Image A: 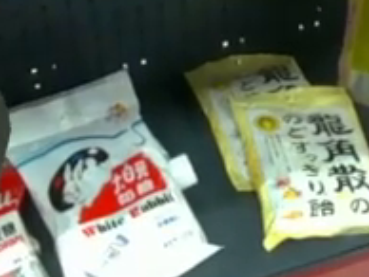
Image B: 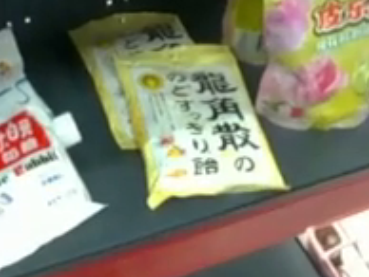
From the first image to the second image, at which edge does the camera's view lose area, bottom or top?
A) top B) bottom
A

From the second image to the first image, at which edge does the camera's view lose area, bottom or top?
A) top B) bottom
B

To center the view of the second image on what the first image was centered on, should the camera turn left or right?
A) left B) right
A

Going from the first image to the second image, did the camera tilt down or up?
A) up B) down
B

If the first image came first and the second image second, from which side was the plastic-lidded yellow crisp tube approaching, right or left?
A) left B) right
B

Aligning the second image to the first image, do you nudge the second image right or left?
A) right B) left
A

